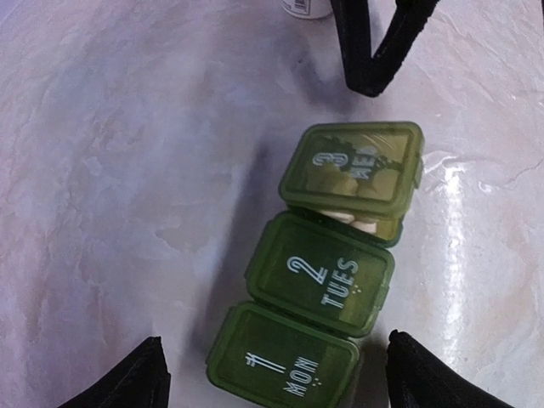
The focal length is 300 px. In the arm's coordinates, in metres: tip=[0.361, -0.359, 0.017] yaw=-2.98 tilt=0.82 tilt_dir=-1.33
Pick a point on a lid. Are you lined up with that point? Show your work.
Lid: pixel (270, 360)
Where the gripper would land, going straight down: (276, 353)
Offset right in the picture ~ 0.000 m
Offset up in the picture ~ 0.000 m
Picture right, in the arm's axes = (cos(yaw), sin(yaw)) = (cos(-2.98), sin(-2.98)) = (-0.987, -0.161)
Picture up, in the arm's axes = (-sin(yaw), cos(yaw)) = (0.161, -0.987)
Move = offset right * picture right + offset up * picture up = 0.000 * (-0.987, -0.161) + 0.000 * (0.161, -0.987) = (0.000, 0.000) m
Target = tip + move = (0.361, -0.359) + (0.000, 0.000) = (0.361, -0.359) m
Length of the move = sqrt(0.000**2 + 0.000**2) = 0.000 m
Lined up (within 0.02 m)? 0.000 < 0.02, so yes
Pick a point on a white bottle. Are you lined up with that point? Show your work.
White bottle: pixel (301, 12)
Where the gripper would land, going straight down: (276, 353)
Offset right in the picture ~ 0.020 m
Offset up in the picture ~ 0.171 m
Picture right, in the arm's axes = (cos(yaw), sin(yaw)) = (cos(-2.98), sin(-2.98)) = (-0.987, -0.161)
Picture up, in the arm's axes = (-sin(yaw), cos(yaw)) = (0.161, -0.987)
Move = offset right * picture right + offset up * picture up = 0.020 * (-0.987, -0.161) + 0.171 * (0.161, -0.987) = (0.008, -0.172) m
Target = tip + move = (0.361, -0.359) + (0.008, -0.172) = (0.369, -0.531) m
Length of the move = sqrt(0.008**2 + (-0.172)**2) = 0.172 m
Lined up (within 0.02 m)? 0.172 >= 0.02, so no
